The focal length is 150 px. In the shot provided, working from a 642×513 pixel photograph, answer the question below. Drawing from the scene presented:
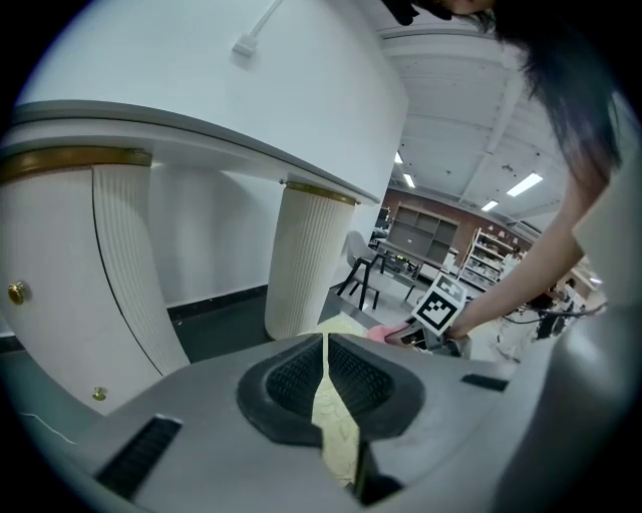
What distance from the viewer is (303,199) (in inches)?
17.98

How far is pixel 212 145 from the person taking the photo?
14.0 centimetres

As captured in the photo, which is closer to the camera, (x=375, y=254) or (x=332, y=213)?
(x=332, y=213)

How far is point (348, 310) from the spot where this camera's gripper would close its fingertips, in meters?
1.087

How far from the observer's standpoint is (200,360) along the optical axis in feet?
1.581

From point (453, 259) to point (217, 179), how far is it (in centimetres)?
636.6

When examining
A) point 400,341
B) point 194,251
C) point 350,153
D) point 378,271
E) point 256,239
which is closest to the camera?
point 400,341

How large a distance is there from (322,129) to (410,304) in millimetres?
2400

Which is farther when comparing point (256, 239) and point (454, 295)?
point (256, 239)

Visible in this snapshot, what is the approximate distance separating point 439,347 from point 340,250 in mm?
466

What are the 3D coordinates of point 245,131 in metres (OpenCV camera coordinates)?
(-0.348, -0.575, 0.524)

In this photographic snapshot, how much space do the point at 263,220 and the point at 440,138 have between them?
11.296 feet

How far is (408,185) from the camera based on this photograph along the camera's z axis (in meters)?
4.972

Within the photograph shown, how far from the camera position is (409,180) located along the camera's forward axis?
4.124 metres

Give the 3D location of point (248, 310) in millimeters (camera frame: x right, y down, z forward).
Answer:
(-452, 326, 847)

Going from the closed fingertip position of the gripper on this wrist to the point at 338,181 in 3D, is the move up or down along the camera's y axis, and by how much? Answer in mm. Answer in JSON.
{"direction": "up", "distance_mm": 238}

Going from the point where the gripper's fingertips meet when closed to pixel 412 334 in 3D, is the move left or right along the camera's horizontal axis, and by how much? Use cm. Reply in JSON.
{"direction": "right", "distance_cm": 17.7}

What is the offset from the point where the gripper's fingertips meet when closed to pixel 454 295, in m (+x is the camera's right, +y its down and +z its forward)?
(0.217, 0.011, 0.092)

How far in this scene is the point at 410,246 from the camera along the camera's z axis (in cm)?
204.1

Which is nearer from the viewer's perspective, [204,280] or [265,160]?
[265,160]

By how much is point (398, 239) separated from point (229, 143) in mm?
2390

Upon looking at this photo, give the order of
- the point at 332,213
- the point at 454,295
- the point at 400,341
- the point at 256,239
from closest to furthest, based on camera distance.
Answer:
the point at 454,295, the point at 400,341, the point at 332,213, the point at 256,239

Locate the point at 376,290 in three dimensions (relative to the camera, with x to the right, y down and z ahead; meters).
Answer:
(0.490, 0.292, 1.283)

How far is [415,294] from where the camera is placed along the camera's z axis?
200.7 cm

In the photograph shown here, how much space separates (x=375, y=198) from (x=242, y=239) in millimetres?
684

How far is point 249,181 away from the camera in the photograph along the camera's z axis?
657 millimetres

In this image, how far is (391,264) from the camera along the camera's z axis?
3321 mm
